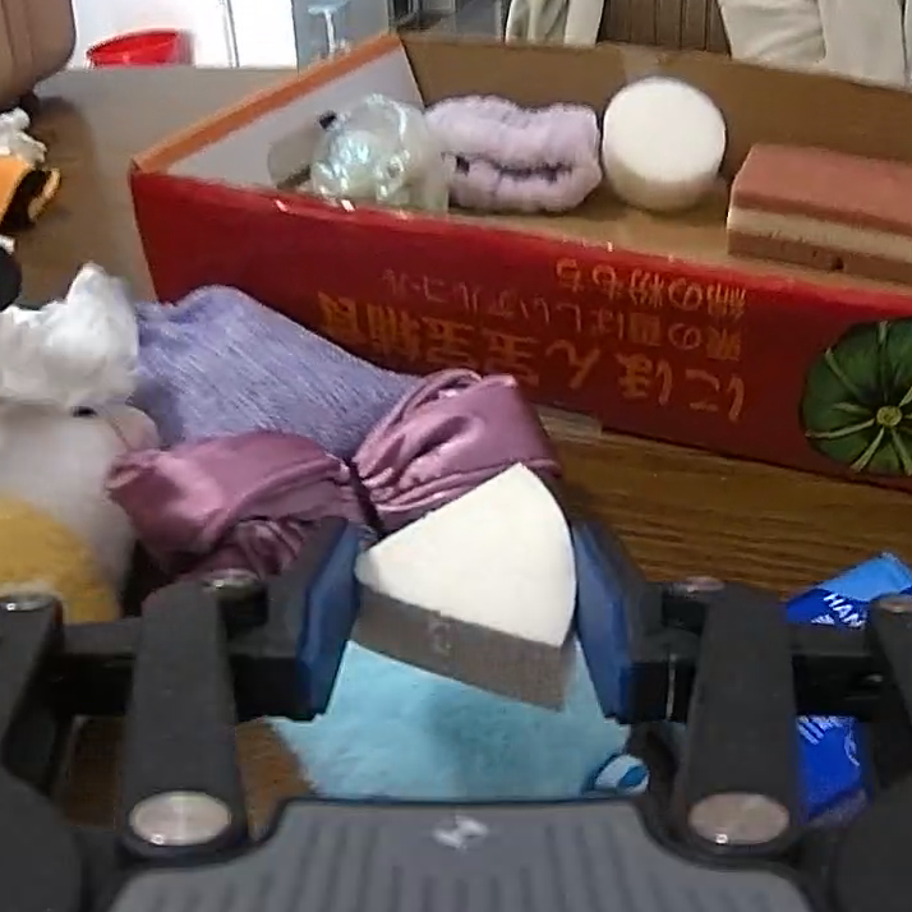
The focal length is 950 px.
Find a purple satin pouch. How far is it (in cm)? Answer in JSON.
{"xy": [335, 482], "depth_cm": 22.4}
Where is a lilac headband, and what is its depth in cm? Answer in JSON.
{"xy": [514, 150], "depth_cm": 45.1}
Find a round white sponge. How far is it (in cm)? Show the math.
Position in the image: (663, 143)
Edge pixels: (600, 145), (726, 145)
Size in pixels = 726 − 600 = 126 px
Physical size ≈ 6.0 cm
Distance = focal length × physical size ÷ size in pixels = 950 × 6.0 ÷ 126 = 45.2 cm
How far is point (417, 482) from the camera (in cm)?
23.9
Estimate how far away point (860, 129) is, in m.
0.436
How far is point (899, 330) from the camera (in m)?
0.247
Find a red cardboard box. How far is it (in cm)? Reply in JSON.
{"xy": [590, 341], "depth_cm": 29.5}
